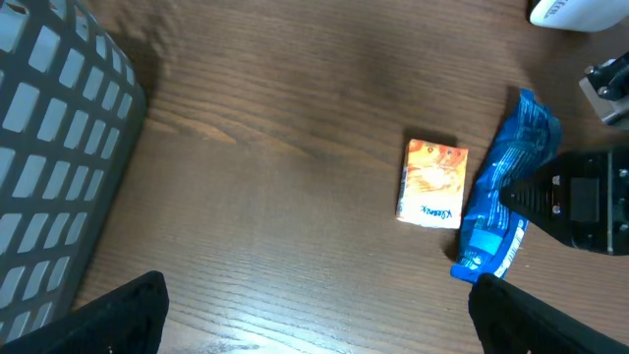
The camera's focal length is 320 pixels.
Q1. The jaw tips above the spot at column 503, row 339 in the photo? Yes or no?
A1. Yes.

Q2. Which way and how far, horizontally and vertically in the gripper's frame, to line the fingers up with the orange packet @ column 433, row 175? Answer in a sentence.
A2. Move 10.5 centimetres right and 5.2 centimetres down.

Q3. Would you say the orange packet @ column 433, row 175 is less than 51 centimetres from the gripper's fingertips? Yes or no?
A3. Yes.

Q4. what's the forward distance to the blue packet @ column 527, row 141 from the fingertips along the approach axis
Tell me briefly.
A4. The blue packet @ column 527, row 141: 20.8 centimetres.

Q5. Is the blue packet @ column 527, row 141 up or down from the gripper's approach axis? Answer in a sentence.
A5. It's down.

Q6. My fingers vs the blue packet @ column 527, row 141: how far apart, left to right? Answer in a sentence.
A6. That's 19.5 centimetres right.

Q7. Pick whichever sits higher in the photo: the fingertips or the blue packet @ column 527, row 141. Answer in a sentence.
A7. The blue packet @ column 527, row 141 is higher in the photo.

